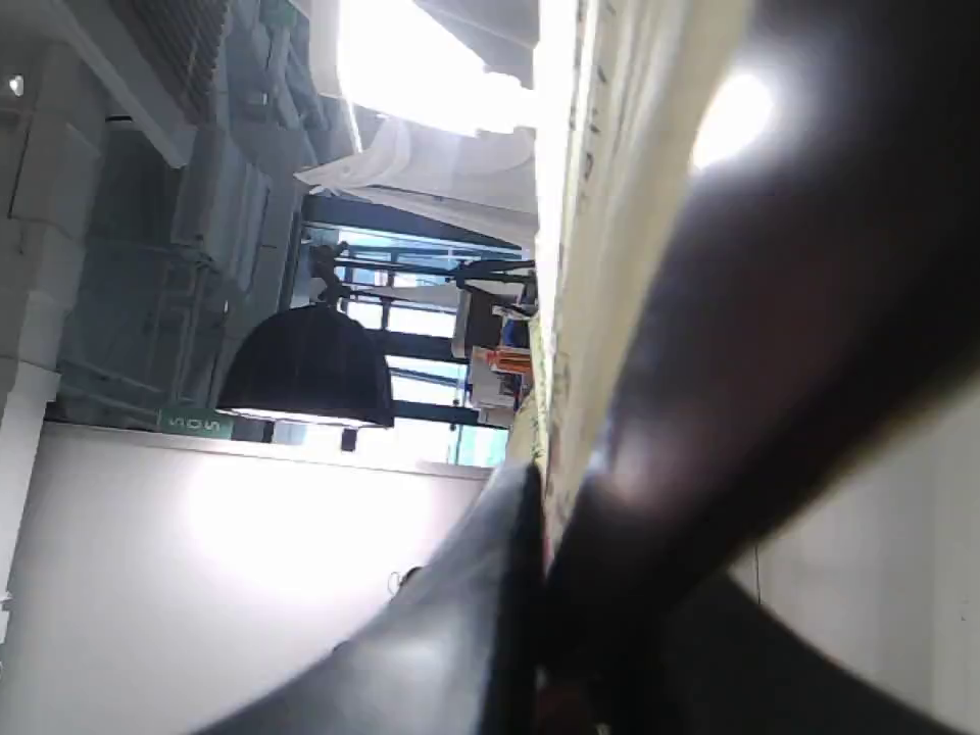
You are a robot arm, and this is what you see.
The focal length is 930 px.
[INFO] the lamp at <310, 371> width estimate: 0.57 metres
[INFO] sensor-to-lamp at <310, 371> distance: 3.51 metres
